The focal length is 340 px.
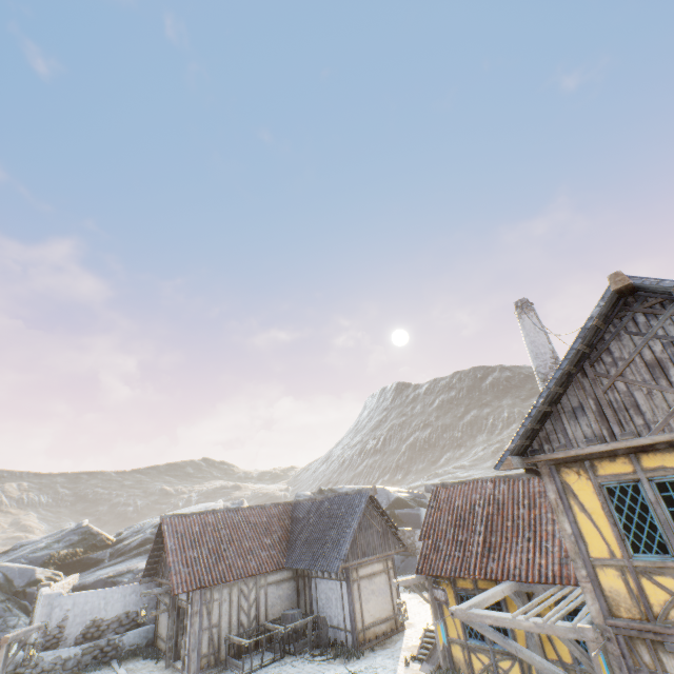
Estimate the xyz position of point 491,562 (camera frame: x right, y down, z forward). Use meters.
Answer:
(4.98, 7.28, 10.87)

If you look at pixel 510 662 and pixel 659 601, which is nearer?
pixel 659 601

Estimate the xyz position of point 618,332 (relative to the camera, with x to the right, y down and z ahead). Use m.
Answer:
(5.73, -0.10, 6.86)

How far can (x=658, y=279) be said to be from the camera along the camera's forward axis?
6.06 m

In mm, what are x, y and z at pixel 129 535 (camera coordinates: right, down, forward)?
(-20213, 19292, 32750)

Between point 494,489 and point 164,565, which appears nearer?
point 494,489

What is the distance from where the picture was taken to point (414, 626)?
15922 mm

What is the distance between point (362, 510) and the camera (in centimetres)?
1634

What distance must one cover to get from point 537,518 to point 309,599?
1200 cm

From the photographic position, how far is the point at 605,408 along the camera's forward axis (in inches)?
267

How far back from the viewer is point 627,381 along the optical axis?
659cm

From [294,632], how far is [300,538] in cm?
383

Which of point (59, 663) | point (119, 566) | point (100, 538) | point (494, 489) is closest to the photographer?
point (494, 489)

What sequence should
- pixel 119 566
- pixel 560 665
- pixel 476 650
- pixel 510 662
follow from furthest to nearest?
pixel 119 566 → pixel 476 650 → pixel 510 662 → pixel 560 665

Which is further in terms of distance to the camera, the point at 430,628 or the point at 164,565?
the point at 164,565

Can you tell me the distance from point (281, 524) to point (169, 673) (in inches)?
296

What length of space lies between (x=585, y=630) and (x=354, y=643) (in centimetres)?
1117

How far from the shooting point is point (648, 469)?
249 inches

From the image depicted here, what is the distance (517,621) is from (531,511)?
15.6 ft

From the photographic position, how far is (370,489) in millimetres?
17031

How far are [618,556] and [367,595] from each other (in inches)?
480

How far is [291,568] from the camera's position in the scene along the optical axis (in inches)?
666

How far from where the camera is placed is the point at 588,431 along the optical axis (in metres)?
6.94
